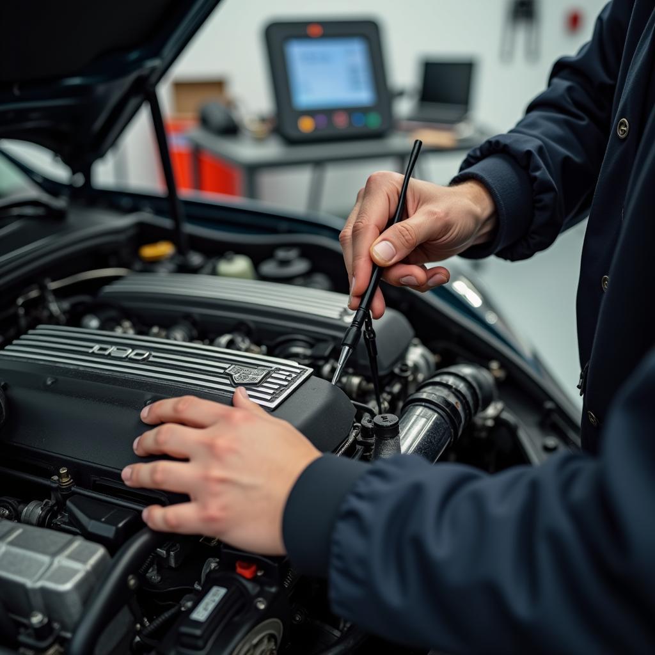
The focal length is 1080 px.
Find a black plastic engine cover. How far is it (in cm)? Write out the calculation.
Location: (254, 309)
Edges: (105, 286), (412, 336)
Size in the image = √((412 - 105)² + (336 - 286)²) = 311 px
Actual size ≈ 37.8 cm
Depth = focal length · actual size / size in the image = 1080 · 37.8 / 311 = 131.3 cm
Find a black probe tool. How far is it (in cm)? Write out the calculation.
Location: (375, 276)
Edges: (336, 382), (420, 141)
Size in the image = √((420 - 336)² + (382 - 141)²) = 255 px
Actual size ≈ 26.6 cm
Depth = focal length · actual size / size in the image = 1080 · 26.6 / 255 = 112.7 cm
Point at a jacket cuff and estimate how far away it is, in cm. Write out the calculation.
Location: (318, 511)
Edges: (297, 568), (336, 457)
Size in the image = √((336 - 297)² + (568 - 457)²) = 118 px
Actual size ≈ 9.7 cm
Depth = focal length · actual size / size in the image = 1080 · 9.7 / 118 = 88.8 cm
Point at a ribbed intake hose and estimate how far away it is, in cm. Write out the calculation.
Location: (444, 409)
Edges: (401, 451), (486, 369)
Size in the image = √((486 - 401)² + (451 - 369)²) = 118 px
Actual size ≈ 12.7 cm
Depth = focal length · actual size / size in the image = 1080 · 12.7 / 118 = 116.2 cm
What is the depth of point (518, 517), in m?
0.829
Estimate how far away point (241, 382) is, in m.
1.078
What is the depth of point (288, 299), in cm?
131.2
